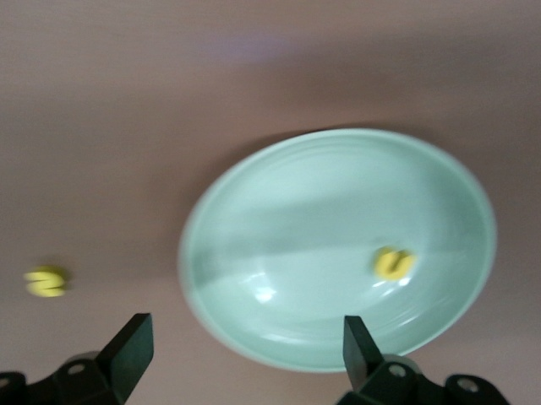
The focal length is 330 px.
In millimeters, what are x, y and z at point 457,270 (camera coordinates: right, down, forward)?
(127, 46, 223)

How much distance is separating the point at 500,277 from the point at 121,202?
0.281m

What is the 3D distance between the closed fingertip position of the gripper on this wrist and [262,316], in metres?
0.095

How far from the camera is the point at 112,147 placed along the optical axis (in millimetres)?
199

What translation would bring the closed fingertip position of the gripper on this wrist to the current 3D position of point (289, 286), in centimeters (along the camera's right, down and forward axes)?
(2.3, 0.2, 8.1)

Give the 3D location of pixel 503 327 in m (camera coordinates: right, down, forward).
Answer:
(0.194, 0.105, 0.273)

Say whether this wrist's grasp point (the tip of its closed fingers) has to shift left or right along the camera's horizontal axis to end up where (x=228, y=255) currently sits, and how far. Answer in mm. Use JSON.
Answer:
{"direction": "left", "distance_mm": 20}

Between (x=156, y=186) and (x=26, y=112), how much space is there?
8.3cm

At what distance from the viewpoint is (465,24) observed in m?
0.167

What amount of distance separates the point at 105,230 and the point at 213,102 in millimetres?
121

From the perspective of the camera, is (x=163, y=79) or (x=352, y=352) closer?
(x=352, y=352)

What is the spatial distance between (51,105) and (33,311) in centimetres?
18.1

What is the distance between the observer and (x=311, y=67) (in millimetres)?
177

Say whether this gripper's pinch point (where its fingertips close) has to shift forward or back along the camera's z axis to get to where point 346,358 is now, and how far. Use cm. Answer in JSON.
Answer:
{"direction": "back", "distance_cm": 2.1}

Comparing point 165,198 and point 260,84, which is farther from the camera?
point 165,198

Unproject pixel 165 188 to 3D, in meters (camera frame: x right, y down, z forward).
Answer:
(-0.070, -0.010, 0.212)

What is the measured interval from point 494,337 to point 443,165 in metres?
0.192

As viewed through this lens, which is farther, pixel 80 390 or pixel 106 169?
pixel 106 169

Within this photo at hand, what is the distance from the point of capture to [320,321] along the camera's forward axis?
10.31 inches

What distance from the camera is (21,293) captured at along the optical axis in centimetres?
25.8

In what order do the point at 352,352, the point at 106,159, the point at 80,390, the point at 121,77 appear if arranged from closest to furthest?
the point at 80,390 < the point at 352,352 < the point at 121,77 < the point at 106,159

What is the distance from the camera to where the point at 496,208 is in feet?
0.716

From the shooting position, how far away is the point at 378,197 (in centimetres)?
21.0

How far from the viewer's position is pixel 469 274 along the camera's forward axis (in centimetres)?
21.8

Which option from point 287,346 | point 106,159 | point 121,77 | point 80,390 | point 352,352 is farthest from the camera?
point 287,346

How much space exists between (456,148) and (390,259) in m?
0.084

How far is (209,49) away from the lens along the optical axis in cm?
17.3
